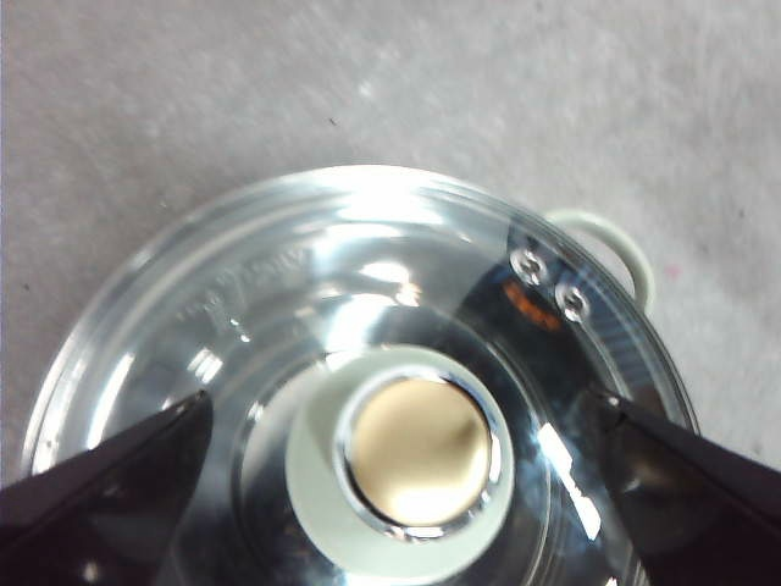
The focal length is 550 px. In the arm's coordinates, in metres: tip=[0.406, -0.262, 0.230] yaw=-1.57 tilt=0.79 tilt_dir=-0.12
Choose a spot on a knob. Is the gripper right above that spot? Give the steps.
Knob: at (409, 458)
Going straight down, the gripper lands at: (389, 423)
Offset right in the picture ≈ 0.005 m
Offset up in the picture ≈ -0.009 m
Picture right, in the arm's axes = (cos(yaw), sin(yaw)) = (cos(-1.57), sin(-1.57)) = (0.001, -1.000)
Picture up, in the arm's axes = (-sin(yaw), cos(yaw)) = (1.000, 0.001)
Move = offset right * picture right + offset up * picture up = 0.005 * (0.001, -1.000) + (-0.009) * (1.000, 0.001) = (-0.009, -0.005) m
Target = tip + move = (0.406, -0.262) + (-0.009, -0.005) = (0.397, -0.267) m
Length of the move = sqrt((-0.009)^2 + (-0.005)^2) = 0.010 m
Lined up (within 0.02 m)? 0.010 < 0.02, so yes
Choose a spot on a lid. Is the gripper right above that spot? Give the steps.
Lid: at (245, 318)
Going straight down, the gripper lands at: (389, 423)
Offset right in the picture ≈ -0.057 m
Offset up in the picture ≈ 0.064 m
Picture right, in the arm's axes = (cos(yaw), sin(yaw)) = (cos(-1.57), sin(-1.57)) = (0.001, -1.000)
Picture up, in the arm's axes = (-sin(yaw), cos(yaw)) = (1.000, 0.001)
Move = offset right * picture right + offset up * picture up = -0.057 * (0.001, -1.000) + 0.064 * (1.000, 0.001) = (0.064, 0.057) m
Target = tip + move = (0.406, -0.262) + (0.064, 0.057) = (0.470, -0.205) m
Length of the move = sqrt(0.064^2 + 0.057^2) = 0.086 m
Lined up (within 0.02 m)? 0.086 >= 0.02, so no
